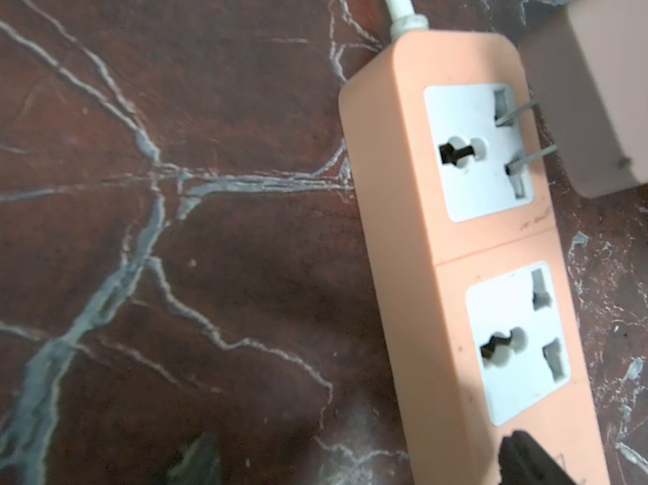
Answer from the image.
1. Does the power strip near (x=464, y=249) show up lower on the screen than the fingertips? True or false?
false
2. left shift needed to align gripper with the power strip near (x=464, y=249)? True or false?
false
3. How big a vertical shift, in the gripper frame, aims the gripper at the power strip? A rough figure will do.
0.03 meters up
